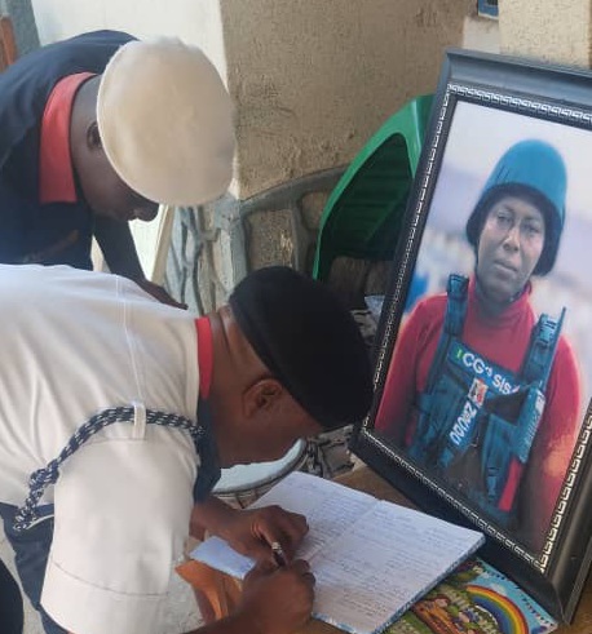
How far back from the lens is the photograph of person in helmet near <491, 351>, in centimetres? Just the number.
177
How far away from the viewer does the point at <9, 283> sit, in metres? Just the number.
1.65
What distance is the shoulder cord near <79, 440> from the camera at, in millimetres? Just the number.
1471
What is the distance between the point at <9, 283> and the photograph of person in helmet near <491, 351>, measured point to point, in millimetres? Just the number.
652
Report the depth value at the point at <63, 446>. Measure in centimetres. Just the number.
148
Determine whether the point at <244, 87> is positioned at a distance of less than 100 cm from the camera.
no
